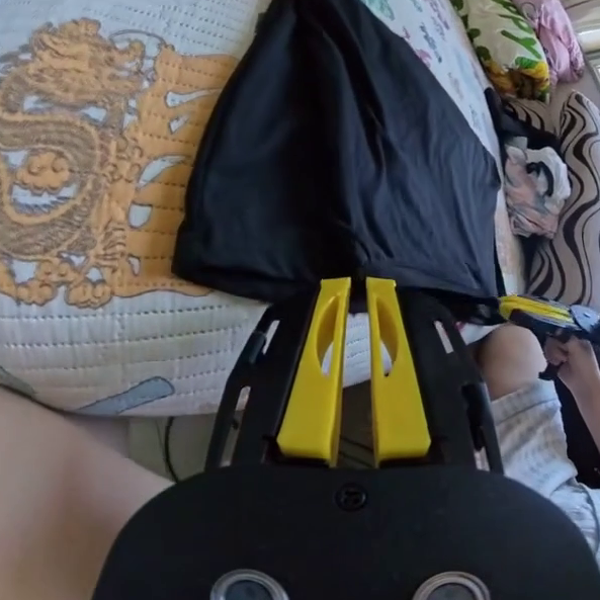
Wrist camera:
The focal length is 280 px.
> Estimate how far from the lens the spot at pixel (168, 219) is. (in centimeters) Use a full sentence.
In this image, the depth of the spot at pixel (168, 219) is roughly 18.2 cm.
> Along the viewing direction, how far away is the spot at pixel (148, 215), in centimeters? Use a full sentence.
Measured from the camera, the spot at pixel (148, 215) is 17.3 cm away.
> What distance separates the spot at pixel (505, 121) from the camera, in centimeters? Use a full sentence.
In this image, the depth of the spot at pixel (505, 121) is roughly 72.4 cm.
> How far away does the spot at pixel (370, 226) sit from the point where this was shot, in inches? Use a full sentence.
In camera coordinates, the spot at pixel (370, 226) has a depth of 11.2 in.
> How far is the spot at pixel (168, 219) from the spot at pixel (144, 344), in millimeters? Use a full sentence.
The straight-line distance between the spot at pixel (168, 219) and the spot at pixel (144, 344) is 84 mm.
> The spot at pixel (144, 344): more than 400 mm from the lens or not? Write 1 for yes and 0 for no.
0
